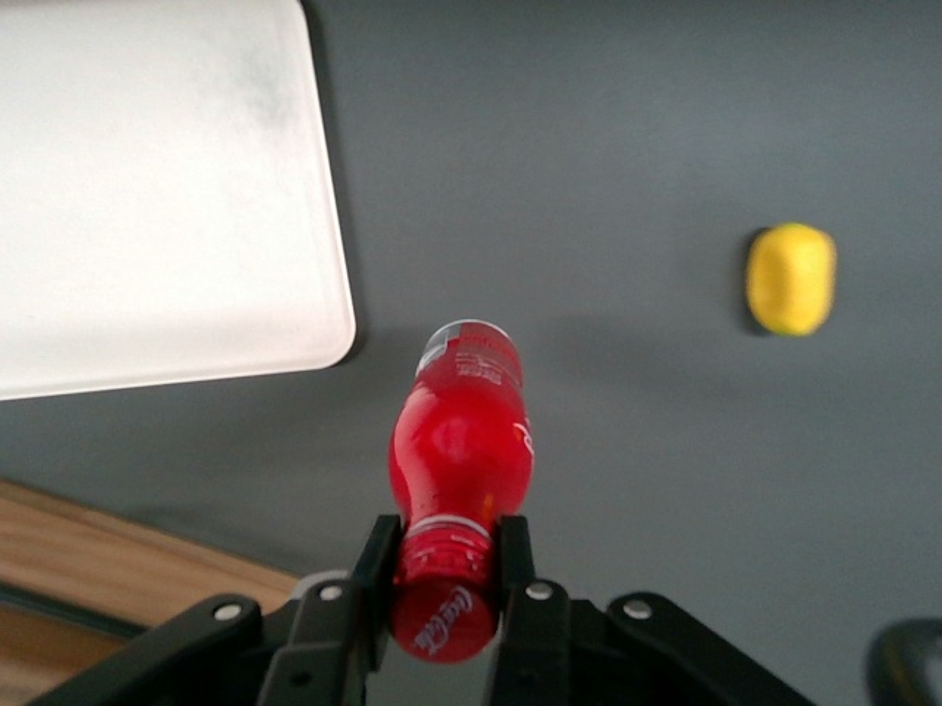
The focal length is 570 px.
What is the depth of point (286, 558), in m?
0.49
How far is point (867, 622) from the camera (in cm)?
53.3
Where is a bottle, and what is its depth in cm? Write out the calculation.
Pixel: (459, 444)
Edge pixels: (393, 490), (526, 490)
Size in the image = 526 - 393 = 133 px
Actual size: about 4.2 cm
Distance from the camera = focal length * actual size / size in the image = 570 * 4.2 / 133 = 18.0 cm
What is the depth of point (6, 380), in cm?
42.9
